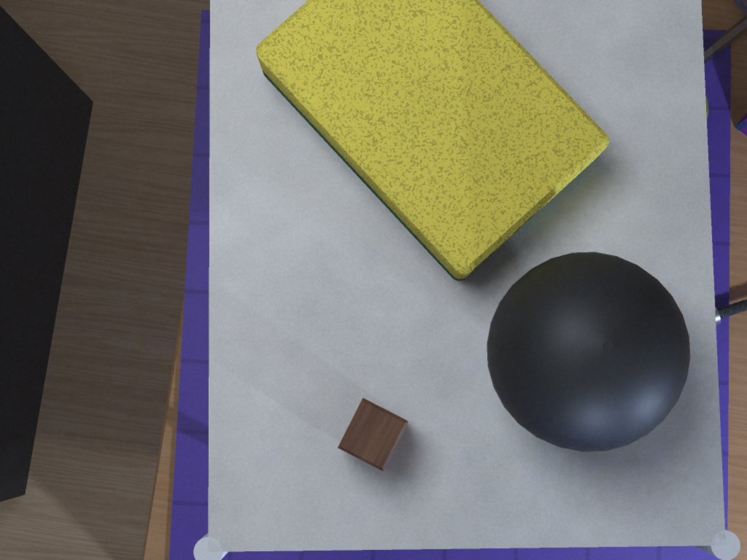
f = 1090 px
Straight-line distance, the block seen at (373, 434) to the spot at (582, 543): 0.089 metres.
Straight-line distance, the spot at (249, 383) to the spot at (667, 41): 0.202 metres.
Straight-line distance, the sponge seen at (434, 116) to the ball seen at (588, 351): 0.103 metres.
